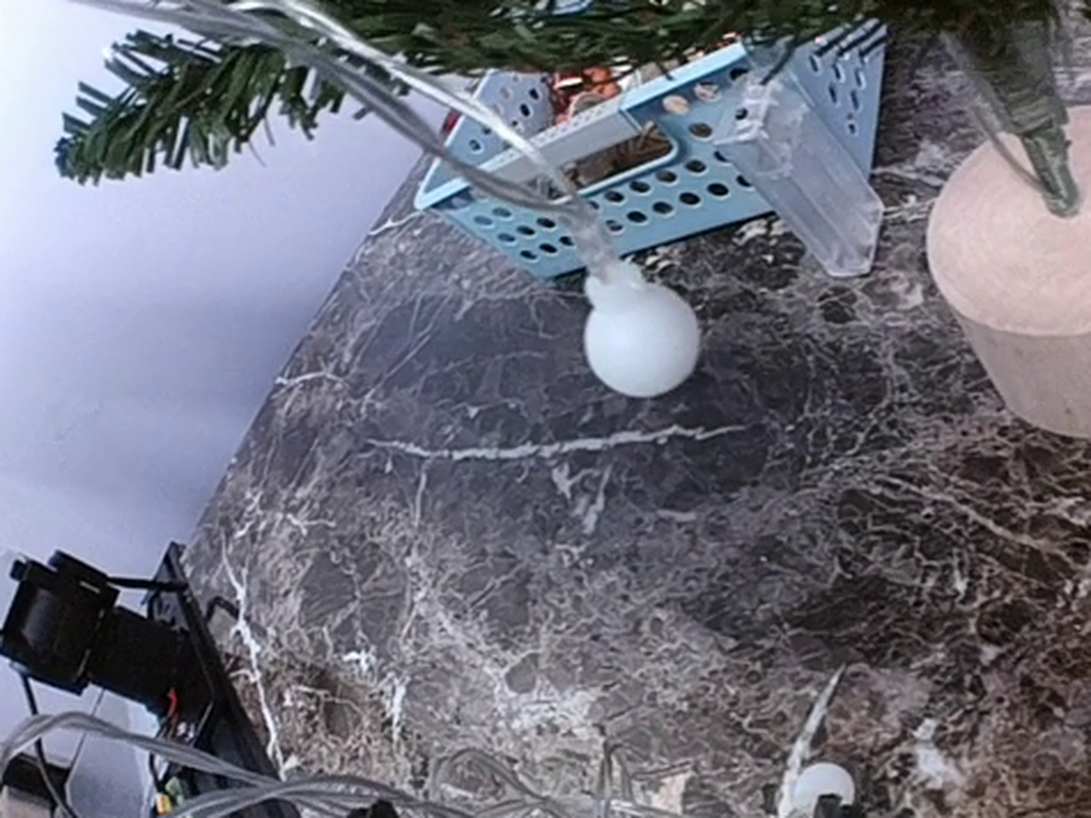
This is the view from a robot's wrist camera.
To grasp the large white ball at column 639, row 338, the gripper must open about 1.5 cm.
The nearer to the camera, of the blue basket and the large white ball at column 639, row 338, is the large white ball.
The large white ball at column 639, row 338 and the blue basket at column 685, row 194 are 23.5 cm apart.
